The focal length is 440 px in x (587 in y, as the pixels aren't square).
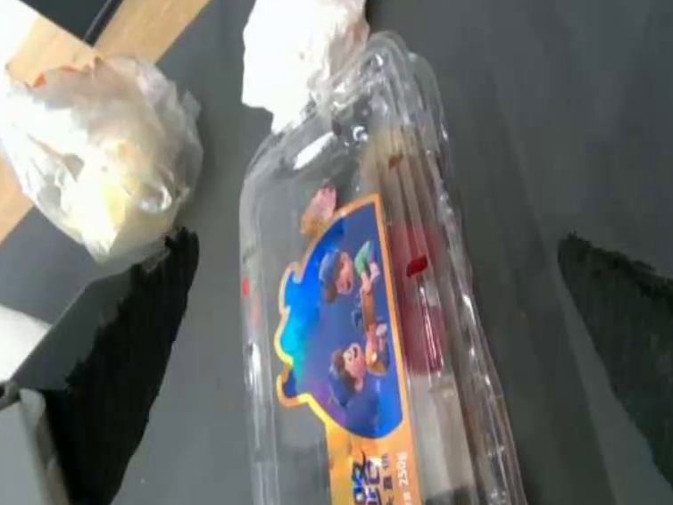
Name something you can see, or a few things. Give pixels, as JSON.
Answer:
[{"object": "box", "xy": [360, 318]}]

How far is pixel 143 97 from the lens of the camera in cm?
26.2

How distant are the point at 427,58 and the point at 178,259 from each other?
14.1 cm

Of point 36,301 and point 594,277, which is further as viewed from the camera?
point 36,301

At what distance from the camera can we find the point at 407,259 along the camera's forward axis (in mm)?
154

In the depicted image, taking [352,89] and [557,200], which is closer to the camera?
[557,200]

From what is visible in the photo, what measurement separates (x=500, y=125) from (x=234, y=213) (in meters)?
0.156

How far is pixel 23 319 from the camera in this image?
34.6 cm

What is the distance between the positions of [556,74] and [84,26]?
18.01 inches

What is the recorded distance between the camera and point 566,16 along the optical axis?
0.168 m

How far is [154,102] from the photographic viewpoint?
26.5 cm

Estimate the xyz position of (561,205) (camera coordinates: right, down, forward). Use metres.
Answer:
(0.084, -0.013, 0.158)

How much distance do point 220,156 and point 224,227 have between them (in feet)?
0.128

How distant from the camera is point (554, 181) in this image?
0.161 m

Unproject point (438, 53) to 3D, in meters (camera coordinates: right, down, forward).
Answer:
(0.048, -0.070, 0.200)

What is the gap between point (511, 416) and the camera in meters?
0.156

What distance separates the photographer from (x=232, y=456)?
0.754 ft

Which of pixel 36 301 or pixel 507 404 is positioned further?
pixel 36 301
